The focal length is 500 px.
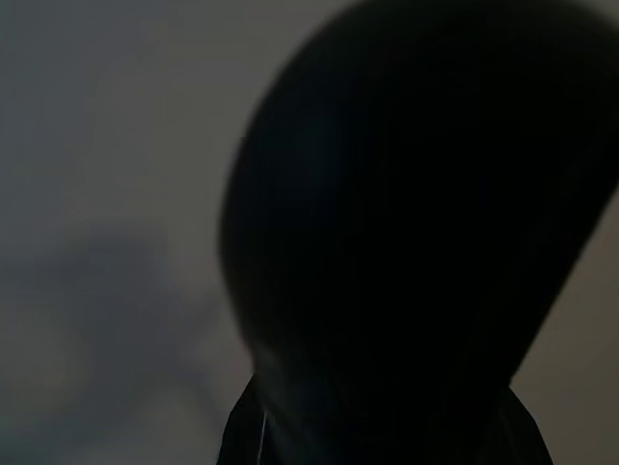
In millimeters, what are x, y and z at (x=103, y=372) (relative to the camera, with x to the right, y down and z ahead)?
(-159, 108, 388)

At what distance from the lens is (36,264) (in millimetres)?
289

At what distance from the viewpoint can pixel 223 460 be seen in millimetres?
70

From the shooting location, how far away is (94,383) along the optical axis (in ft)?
1.323

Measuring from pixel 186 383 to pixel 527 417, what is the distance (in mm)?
357

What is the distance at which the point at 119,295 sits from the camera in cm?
30.9

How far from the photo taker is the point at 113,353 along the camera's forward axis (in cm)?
36.5

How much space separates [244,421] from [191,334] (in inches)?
10.92

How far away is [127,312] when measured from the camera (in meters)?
0.323

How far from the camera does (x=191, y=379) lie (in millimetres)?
393

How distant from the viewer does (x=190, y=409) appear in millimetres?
435

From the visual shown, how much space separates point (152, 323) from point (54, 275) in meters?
0.068

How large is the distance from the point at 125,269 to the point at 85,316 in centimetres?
6.6

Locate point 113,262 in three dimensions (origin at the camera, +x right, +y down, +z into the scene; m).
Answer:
(-0.111, 0.017, 0.285)

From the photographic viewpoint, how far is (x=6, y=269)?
0.293 m

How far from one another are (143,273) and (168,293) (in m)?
0.022

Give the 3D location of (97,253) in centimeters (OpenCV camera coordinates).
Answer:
(-11.8, 1.2, 28.0)
